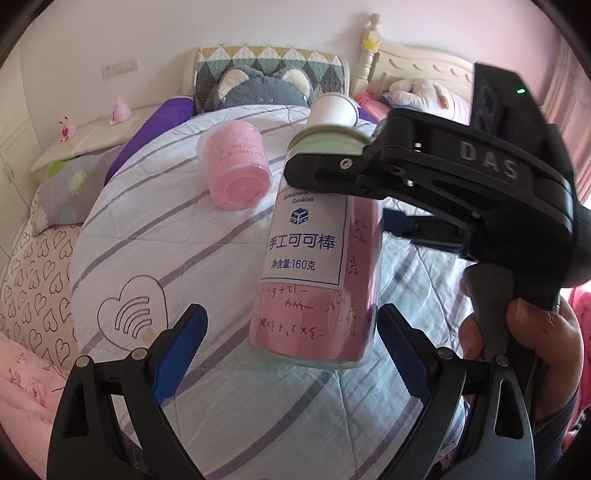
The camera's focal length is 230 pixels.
### Estimate depth: point (345,176). Report lengths in cm. Use a full sentence.
The estimated depth of point (345,176) from the camera is 9.1 centimeters.

### What is the depth value of point (392,238) (cm)? Use a full sentence.
The camera sees point (392,238) at a depth of 20.9 centimeters.

### Check whether the camera can see a striped quilt. Reply YES or NO.
YES

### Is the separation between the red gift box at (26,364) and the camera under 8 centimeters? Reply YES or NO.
I'd need a view that shows the red gift box, and this one doesn't.

